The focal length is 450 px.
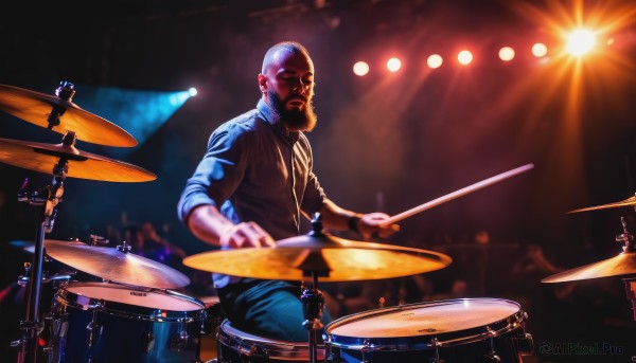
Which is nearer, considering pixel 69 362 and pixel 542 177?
pixel 69 362

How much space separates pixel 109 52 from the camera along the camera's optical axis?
19.9 ft

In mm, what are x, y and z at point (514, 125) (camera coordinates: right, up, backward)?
(2624, 750, -6008)

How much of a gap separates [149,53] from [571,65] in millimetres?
5441

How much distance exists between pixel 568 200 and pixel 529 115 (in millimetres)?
1217

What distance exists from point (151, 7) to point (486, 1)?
4324mm

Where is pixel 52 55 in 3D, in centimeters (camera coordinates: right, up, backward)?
(-339, 161, -575)

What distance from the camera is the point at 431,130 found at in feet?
20.4

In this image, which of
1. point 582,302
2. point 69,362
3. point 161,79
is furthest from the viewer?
point 161,79

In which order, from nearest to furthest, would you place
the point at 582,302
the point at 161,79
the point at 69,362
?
the point at 69,362, the point at 582,302, the point at 161,79

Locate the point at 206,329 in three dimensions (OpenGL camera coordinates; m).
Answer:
(-0.54, -0.72, -2.18)

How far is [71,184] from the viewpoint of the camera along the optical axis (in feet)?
19.4

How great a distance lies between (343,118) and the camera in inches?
249

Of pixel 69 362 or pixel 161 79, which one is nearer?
pixel 69 362

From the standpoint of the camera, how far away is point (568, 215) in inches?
231

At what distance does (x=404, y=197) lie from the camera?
635cm

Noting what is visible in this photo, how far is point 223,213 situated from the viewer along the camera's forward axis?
76.8 inches

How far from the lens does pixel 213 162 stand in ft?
5.67

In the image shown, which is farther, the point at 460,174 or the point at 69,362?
the point at 460,174

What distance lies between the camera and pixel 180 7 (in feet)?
19.5

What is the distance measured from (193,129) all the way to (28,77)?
6.81 feet

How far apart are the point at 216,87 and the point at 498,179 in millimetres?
5113

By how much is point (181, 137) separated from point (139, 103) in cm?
71
